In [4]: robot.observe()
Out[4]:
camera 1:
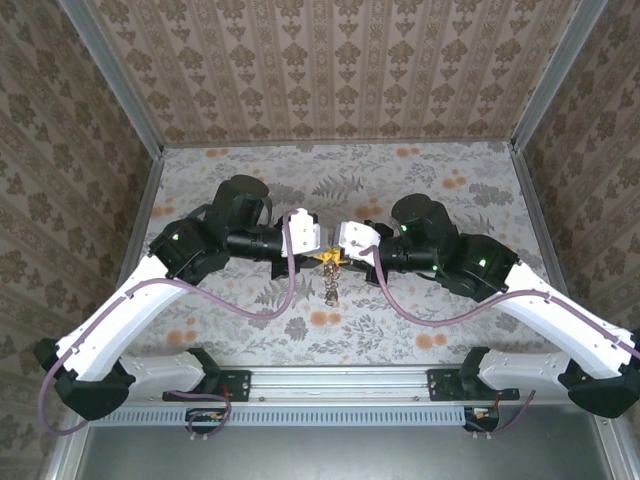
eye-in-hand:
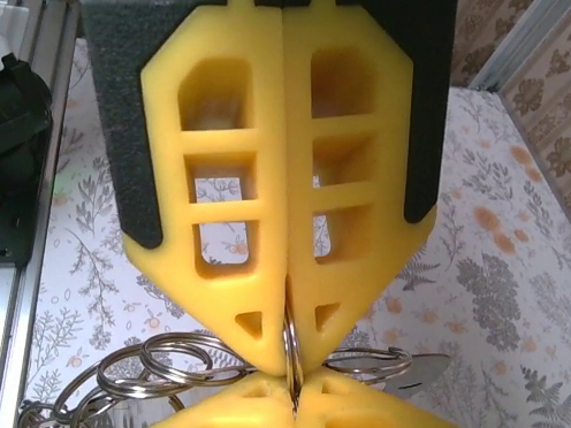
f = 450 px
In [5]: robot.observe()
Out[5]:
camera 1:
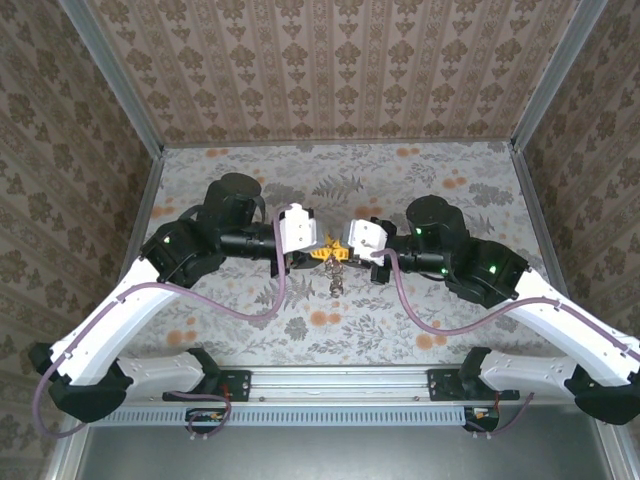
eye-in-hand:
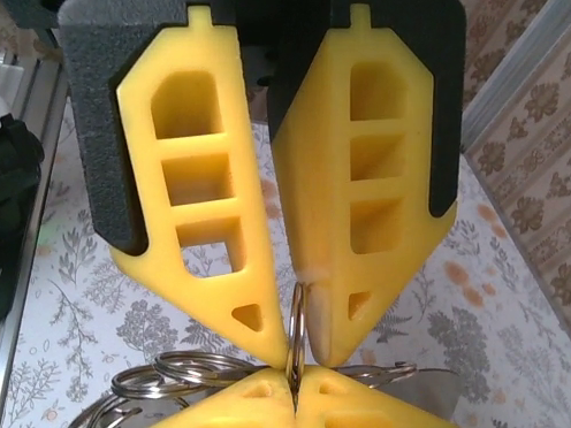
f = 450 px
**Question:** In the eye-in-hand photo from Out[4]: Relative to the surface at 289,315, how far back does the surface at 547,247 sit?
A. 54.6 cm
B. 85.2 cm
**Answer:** A

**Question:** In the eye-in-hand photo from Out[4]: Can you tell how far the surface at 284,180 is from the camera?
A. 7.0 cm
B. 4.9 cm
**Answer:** A

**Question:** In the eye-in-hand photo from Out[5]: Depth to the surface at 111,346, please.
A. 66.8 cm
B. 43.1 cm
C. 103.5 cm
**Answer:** B

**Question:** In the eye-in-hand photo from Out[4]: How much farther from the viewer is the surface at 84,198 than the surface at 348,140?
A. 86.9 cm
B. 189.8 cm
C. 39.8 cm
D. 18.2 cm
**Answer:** C

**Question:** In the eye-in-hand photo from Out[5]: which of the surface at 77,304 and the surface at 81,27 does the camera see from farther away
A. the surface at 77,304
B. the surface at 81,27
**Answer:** A

